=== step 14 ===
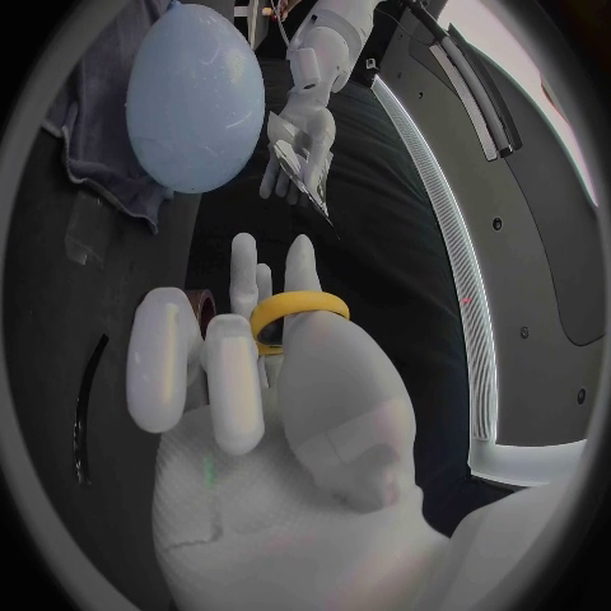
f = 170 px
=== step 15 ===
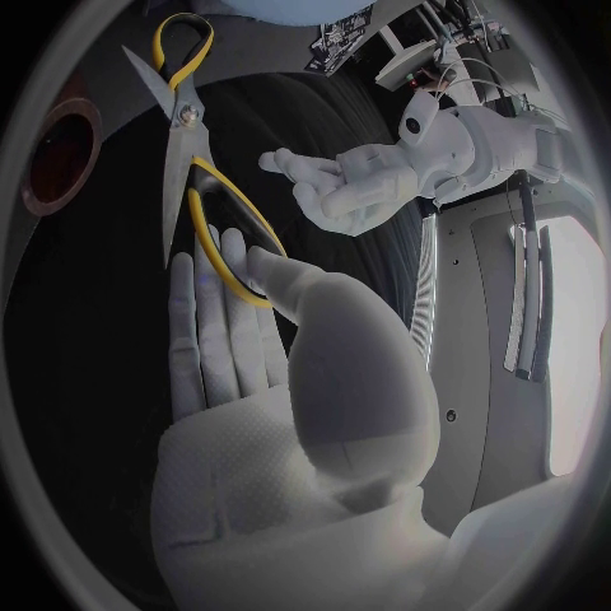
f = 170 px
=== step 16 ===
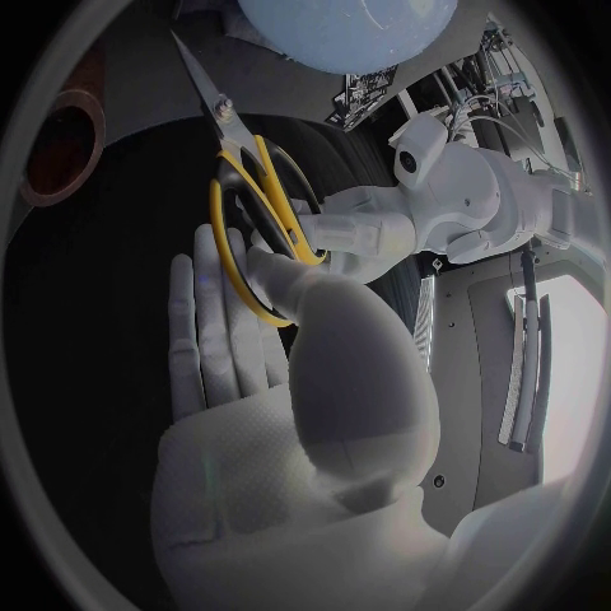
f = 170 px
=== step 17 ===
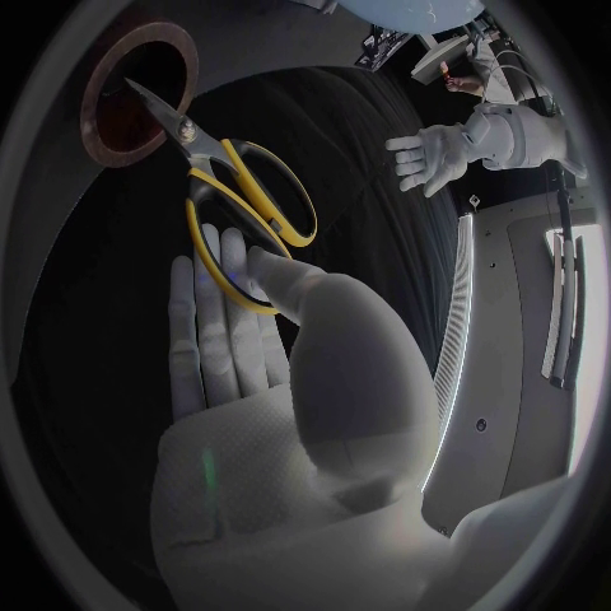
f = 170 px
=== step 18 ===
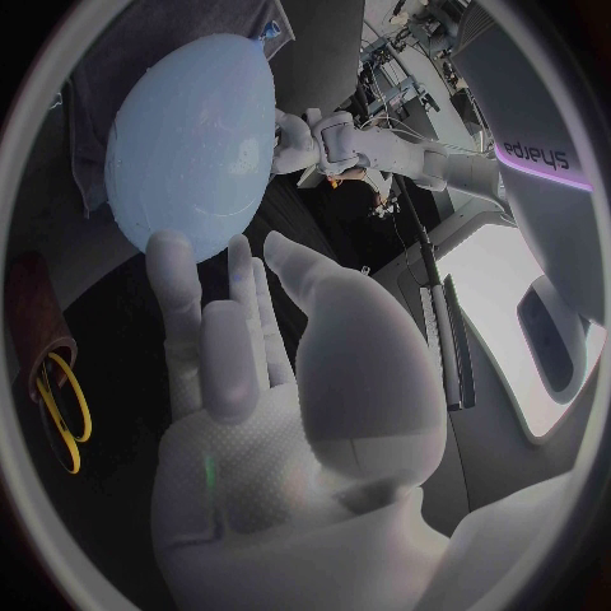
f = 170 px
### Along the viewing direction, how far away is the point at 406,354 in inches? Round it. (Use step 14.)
The image puts the point at 406,354 at a depth of 33 inches.

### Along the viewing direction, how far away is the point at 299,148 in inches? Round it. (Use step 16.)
The range from the camera to the point at 299,148 is 34 inches.

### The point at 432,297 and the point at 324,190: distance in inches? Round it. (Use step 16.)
distance from the point at 432,297 to the point at 324,190 is roughly 89 inches

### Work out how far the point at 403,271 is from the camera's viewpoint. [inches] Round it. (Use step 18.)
The depth at the point at 403,271 is 96 inches.

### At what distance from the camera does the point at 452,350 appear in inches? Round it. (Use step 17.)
The depth of the point at 452,350 is 44 inches.

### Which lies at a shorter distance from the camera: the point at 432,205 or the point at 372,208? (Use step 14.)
Comparing how far the point at 432,205 and the point at 372,208 are from the camera, the nearer is the point at 372,208.

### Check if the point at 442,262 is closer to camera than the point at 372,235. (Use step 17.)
no

